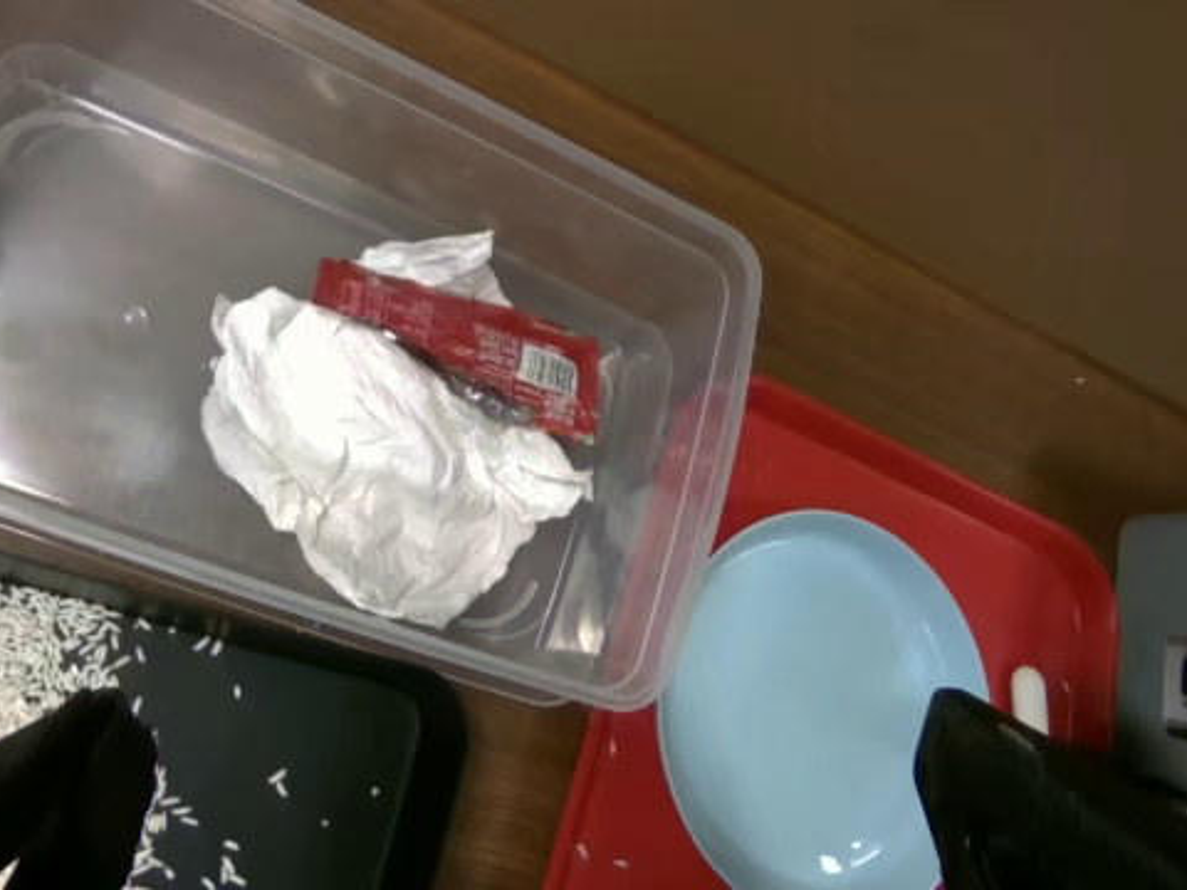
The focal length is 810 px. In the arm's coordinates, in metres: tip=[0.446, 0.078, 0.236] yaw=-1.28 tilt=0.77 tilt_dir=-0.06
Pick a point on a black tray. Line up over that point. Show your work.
Black tray: pixel (344, 715)
Where the gripper would land: (333, 678)
Error right in the image: about 0.005 m
Error up in the image: about -0.014 m
Image right, in the arm's axes = (cos(yaw), sin(yaw)) = (cos(-1.28), sin(-1.28)) = (0.287, -0.958)
Image up, in the arm's axes = (-sin(yaw), cos(yaw)) = (0.958, 0.287)
Move = error right * image right + error up * image up = 0.005 * (0.287, -0.958) + (-0.014) * (0.958, 0.287) = (-0.012, -0.009) m
New position = tip + move = (0.446, 0.078) + (-0.012, -0.009) = (0.434, 0.069) m
Distance to move = sqrt((-0.012)^2 + (-0.009)^2) = 0.015 m
Lined up to begin with (within 0.02 m)? 0.015 < 0.02, so yes
